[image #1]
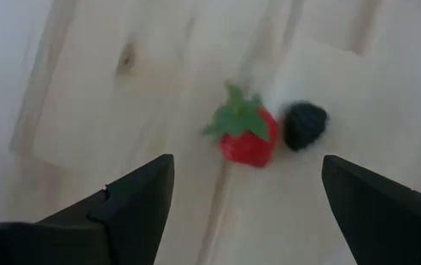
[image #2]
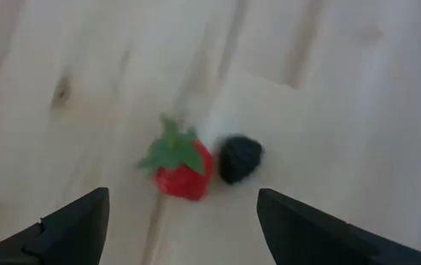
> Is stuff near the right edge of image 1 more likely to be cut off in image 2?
no
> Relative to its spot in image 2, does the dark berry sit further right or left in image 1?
right
